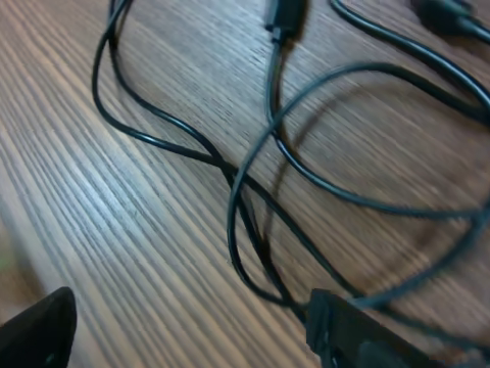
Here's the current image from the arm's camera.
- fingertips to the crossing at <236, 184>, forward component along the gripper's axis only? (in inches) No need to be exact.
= 2
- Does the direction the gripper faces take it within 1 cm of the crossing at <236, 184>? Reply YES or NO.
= NO
